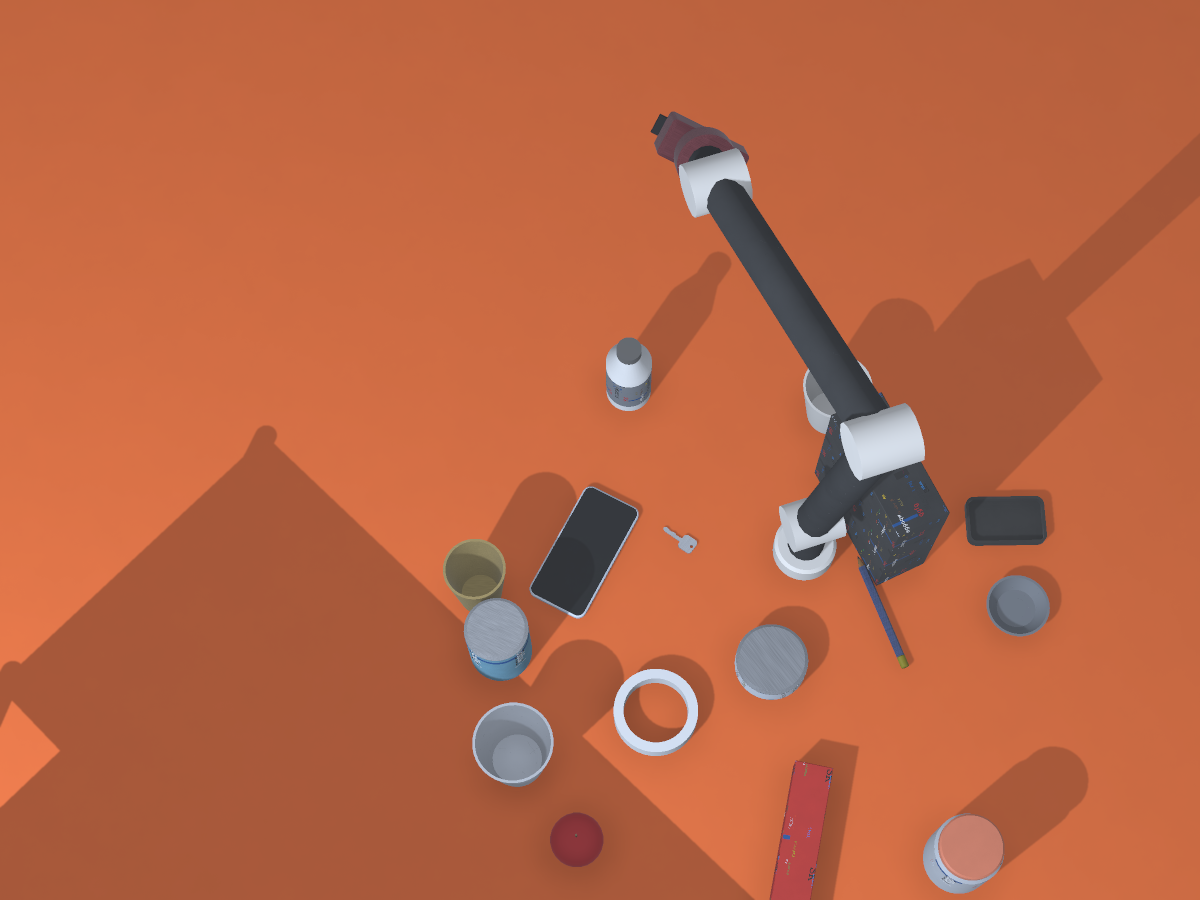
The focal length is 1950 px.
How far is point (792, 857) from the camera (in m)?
2.211
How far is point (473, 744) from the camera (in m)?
2.193
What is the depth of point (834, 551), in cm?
233.7
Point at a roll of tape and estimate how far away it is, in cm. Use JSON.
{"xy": [662, 679], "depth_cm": 229.7}
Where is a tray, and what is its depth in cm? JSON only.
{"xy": [1005, 520], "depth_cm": 237.9}
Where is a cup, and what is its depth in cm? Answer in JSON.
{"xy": [474, 572], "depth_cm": 235.1}
